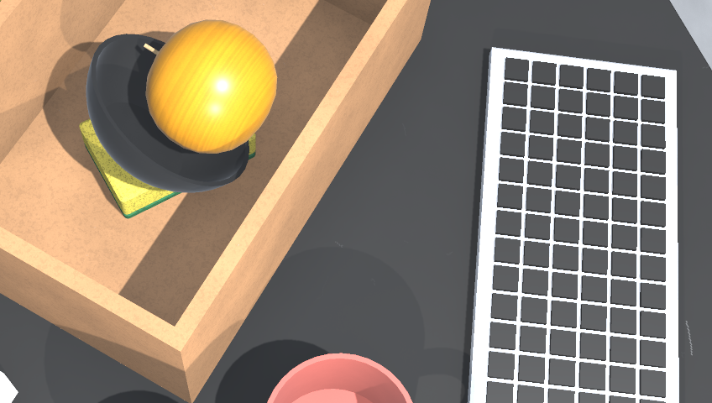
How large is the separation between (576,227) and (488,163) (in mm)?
71

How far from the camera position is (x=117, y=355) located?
0.720 m

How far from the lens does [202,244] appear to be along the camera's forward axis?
76.6 cm

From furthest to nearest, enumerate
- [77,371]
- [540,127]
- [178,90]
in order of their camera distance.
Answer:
[540,127], [77,371], [178,90]

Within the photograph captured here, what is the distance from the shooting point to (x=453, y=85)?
0.828 meters

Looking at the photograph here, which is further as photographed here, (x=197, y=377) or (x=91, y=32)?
(x=91, y=32)

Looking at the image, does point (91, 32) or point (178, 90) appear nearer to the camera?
point (178, 90)

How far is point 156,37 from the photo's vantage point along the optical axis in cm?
82.1

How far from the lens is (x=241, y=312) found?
0.727 metres

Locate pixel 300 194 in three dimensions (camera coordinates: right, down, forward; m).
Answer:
(-0.033, -0.004, 0.709)

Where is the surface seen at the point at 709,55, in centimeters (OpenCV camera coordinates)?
(34.0, -14.0, 115.3)

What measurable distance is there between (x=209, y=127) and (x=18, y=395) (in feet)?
0.664

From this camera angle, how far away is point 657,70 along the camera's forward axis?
2.721ft

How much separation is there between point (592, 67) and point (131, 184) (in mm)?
324

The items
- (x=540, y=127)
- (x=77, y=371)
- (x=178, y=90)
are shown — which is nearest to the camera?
(x=178, y=90)

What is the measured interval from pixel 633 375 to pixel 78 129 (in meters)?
0.391

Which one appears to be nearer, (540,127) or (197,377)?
(197,377)

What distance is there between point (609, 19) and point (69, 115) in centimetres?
38.5

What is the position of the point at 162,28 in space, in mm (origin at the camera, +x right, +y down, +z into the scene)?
(-133, -119, 824)

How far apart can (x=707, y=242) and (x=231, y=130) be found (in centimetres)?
33.0

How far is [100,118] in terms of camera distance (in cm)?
67.3

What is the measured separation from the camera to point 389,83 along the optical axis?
2.653 feet

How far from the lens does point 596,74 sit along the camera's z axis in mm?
821
